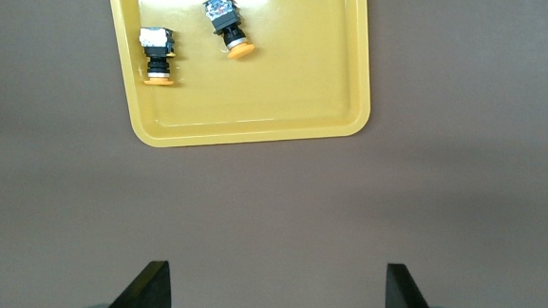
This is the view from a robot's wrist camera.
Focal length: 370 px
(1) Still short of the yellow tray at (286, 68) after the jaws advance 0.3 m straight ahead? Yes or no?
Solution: Yes
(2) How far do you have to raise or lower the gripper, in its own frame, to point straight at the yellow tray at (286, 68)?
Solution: 0.114 m up
